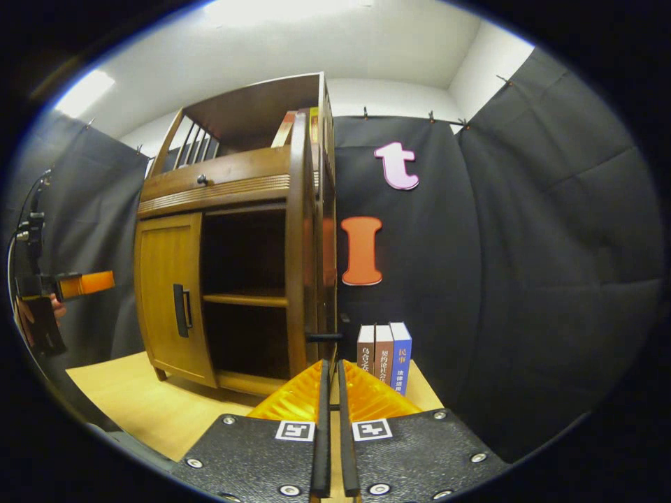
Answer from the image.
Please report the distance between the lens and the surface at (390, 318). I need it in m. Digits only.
0.895
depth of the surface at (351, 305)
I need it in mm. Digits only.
905
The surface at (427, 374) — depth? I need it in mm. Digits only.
843
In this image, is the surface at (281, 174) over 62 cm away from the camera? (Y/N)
N.
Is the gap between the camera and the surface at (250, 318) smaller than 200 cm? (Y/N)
Y.
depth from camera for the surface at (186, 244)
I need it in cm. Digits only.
46.8
